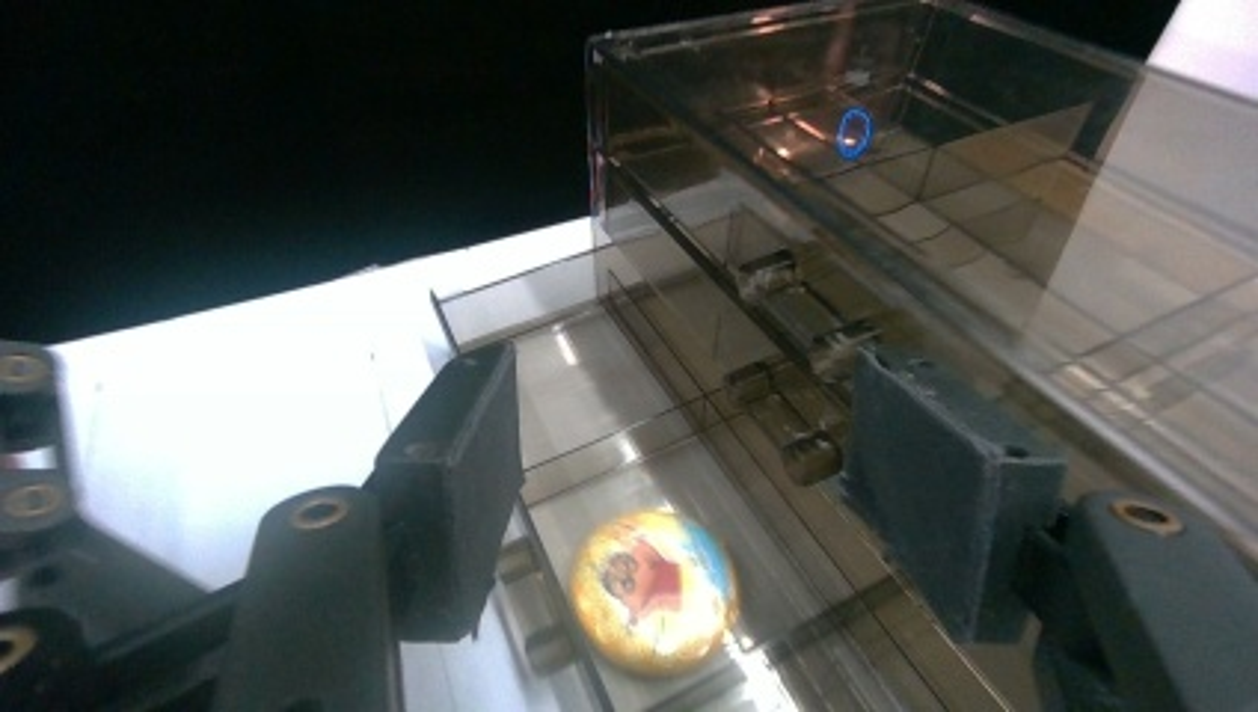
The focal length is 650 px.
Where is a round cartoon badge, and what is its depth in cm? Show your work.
Position in the image: (654, 574)
Endpoints: (631, 514), (676, 671)
Size in the image = √((676 − 631)² + (671 − 514)²) = 163 px
True size ≈ 4.4 cm
Distance from the camera = focal length × true size / size in the image = 650 × 4.4 / 163 = 17.5 cm
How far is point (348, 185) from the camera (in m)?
0.613
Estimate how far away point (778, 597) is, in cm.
17.4
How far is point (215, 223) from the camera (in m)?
0.577
